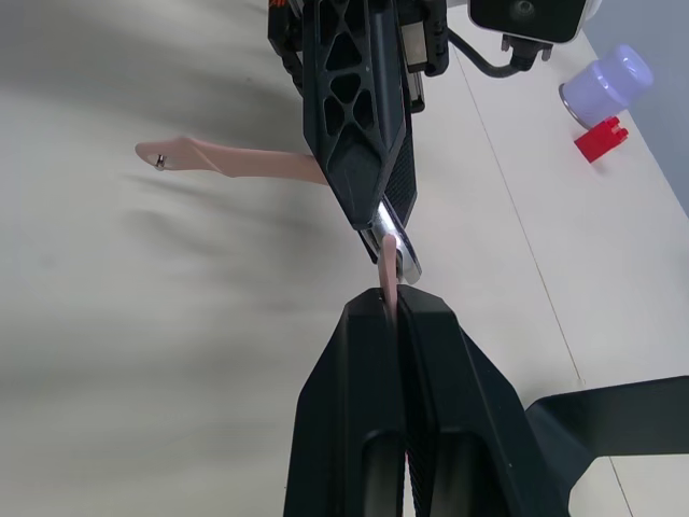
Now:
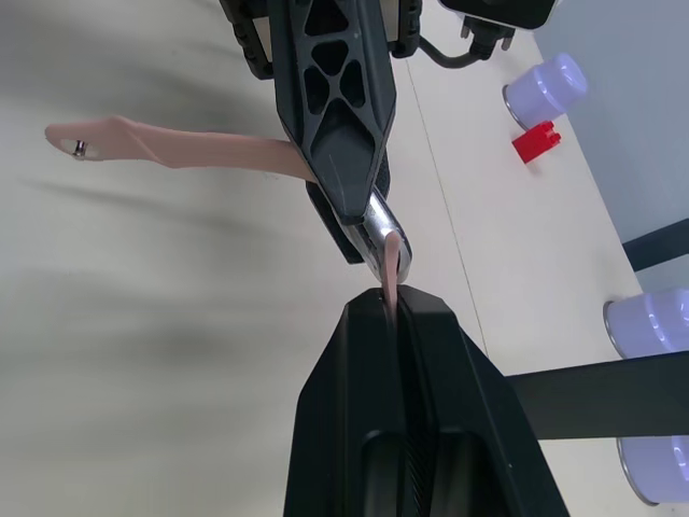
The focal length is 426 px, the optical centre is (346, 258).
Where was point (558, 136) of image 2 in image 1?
[625, 131]
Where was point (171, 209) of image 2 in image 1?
[244, 210]
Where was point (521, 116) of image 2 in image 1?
[581, 114]
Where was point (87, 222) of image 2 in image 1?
[168, 223]
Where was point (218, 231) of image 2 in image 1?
[288, 230]
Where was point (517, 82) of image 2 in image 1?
[574, 80]
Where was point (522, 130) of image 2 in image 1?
[584, 129]
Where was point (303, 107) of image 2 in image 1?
moved
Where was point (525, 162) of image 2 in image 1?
[590, 160]
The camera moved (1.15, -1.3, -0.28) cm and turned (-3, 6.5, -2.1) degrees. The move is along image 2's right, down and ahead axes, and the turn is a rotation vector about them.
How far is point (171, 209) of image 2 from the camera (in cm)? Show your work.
Same point in image 1: (244, 210)
Lens distortion: small
With the camera's turn undone = (244, 210) rotated by (3, -6.5, 2.1) degrees = (193, 180)
Shift in y = 180 - 209 = -29 px
Pixels from centre = 180 - 258 = -78 px
Depth = (focal length * move down - pixels from centre * move ahead) / shift = (426 * (-1.3) - (-78) * (-0.28)) / (-29) = (-553.8 - 21.84) / (-29) = -575.64 / (-29) = 19.8 cm
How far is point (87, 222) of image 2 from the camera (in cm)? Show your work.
Same point in image 1: (168, 223)
Lens distortion: small
With the camera's turn undone = (168, 223) rotated by (3, -6.5, 2.1) degrees = (109, 190)
Shift in y = 190 - 222 = -32 px
Pixels from centre = 190 - 258 = -68 px
Depth = (focal length * move down - pixels from centre * move ahead) / shift = (426 * (-1.3) - (-68) * (-0.28)) / (-32) = (-553.8 - 19.04) / (-32) = -572.84 / (-32) = 17.9 cm
